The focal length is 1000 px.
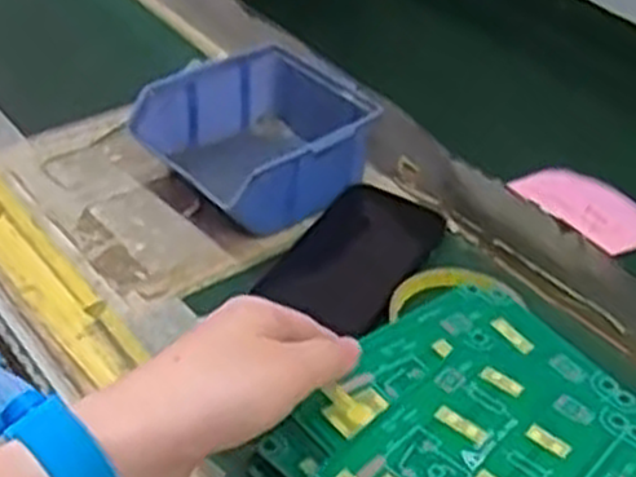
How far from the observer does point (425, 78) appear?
95.84 inches

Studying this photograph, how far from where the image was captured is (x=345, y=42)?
8.088ft

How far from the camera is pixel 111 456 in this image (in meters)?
0.360

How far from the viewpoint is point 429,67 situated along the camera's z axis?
2.427 m

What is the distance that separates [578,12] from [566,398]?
76.83 inches

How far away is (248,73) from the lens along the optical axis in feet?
2.360

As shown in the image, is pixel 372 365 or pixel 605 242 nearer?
pixel 372 365

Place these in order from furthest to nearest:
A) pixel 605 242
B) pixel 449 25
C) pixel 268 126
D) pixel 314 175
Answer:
1. pixel 449 25
2. pixel 268 126
3. pixel 314 175
4. pixel 605 242

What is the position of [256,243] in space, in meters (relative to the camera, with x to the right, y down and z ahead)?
(-0.040, 0.003, 0.649)

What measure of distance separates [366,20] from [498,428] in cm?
208.9

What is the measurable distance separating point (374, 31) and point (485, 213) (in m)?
1.870

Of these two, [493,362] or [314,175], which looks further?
[314,175]

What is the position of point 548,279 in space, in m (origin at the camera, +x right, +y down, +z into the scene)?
(0.142, 0.025, 0.618)

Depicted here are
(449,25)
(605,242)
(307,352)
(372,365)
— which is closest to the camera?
(307,352)

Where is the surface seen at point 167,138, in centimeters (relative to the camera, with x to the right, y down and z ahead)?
(-10.6, -7.0, 70.1)

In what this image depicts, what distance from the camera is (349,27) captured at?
2453 mm

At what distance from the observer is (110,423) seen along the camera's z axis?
0.362m

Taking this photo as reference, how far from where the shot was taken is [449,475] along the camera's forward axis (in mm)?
419

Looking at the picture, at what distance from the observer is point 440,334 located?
48.6 centimetres

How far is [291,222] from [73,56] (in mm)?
290

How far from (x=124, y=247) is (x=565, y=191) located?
0.285 meters

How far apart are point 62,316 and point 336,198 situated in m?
0.204

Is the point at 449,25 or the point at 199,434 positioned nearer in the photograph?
the point at 199,434
